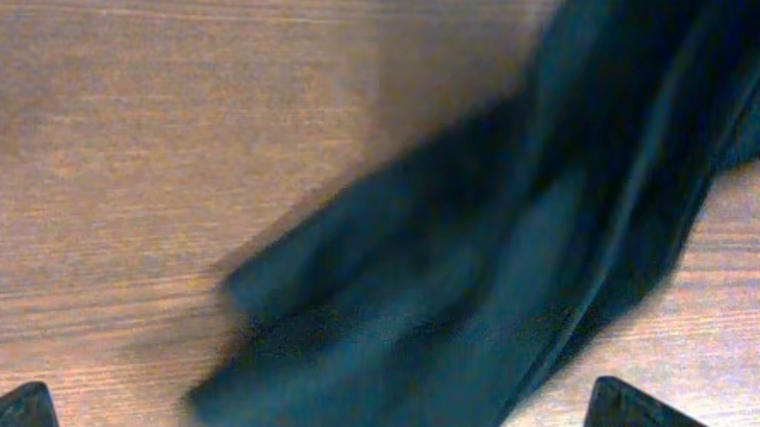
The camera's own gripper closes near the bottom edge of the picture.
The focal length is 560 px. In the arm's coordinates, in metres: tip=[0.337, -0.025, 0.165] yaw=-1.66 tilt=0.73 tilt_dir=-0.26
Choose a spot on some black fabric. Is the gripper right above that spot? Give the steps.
Black fabric: pixel (444, 284)
Where the gripper would land: (270, 379)
Offset right in the picture ≈ 0.085 m
Offset up in the picture ≈ 0.047 m
Picture right, in the arm's axes = (cos(yaw), sin(yaw)) = (cos(-1.66), sin(-1.66)) = (-0.089, -0.996)
Picture up, in the arm's axes = (-sin(yaw), cos(yaw)) = (0.996, -0.089)
Move = offset right · picture right + offset up · picture up = 0.085 · (-0.089, -0.996) + 0.047 · (0.996, -0.089) = (0.039, -0.089) m
Goal = tip + move = (0.337, -0.025) + (0.039, -0.089) = (0.376, -0.114) m
Length of the move = √(0.039² + (-0.089)²) = 0.097 m
Lined up (within 0.02 m)? 0.097 ≥ 0.02, so no
